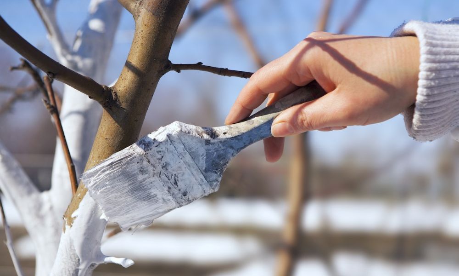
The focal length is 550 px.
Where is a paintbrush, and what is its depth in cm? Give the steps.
Location: (178, 164)
Edges: (97, 203), (323, 90)
Apparent size = √((323 - 97)² + (203 - 90)²) = 253 px
True size ≈ 17.8 cm
Distance from the camera = focal length × true size / apparent size = 550 × 17.8 / 253 = 38.7 cm
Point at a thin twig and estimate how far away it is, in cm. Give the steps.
Location: (60, 133)
Edges: (45, 76), (76, 191)
Apparent size = √((76 - 45)² + (191 - 76)²) = 119 px
True size ≈ 10.3 cm
Distance from the camera = focal length × true size / apparent size = 550 × 10.3 / 119 = 47.6 cm
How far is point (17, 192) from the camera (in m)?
0.612
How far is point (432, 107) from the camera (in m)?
0.385
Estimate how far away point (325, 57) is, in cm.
38.6
